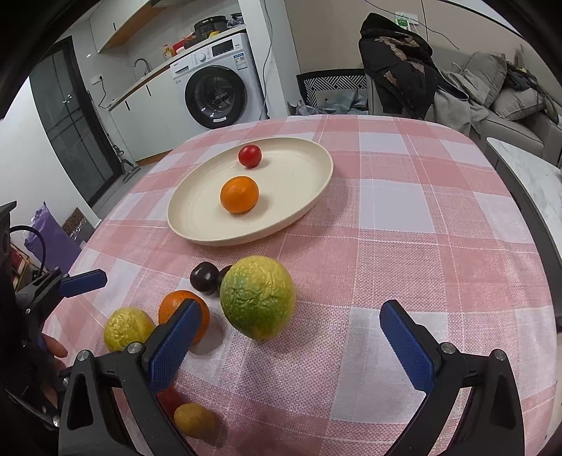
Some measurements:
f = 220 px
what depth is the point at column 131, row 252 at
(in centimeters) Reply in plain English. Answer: The range from the camera to the point at column 131, row 252 is 23.6 cm.
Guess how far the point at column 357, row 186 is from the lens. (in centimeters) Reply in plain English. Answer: The distance from the camera to the point at column 357, row 186 is 22.8 cm.
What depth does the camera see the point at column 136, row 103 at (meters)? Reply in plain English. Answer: The distance between the lens and the point at column 136, row 103 is 1.463 m.
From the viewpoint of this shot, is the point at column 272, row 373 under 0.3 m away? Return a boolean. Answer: True
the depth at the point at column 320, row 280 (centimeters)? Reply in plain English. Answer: The estimated depth of the point at column 320, row 280 from the camera is 16.3 cm.
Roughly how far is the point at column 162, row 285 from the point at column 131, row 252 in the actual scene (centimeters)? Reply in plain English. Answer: The vector from the point at column 162, row 285 to the point at column 131, row 252 has a length of 10.2 cm.
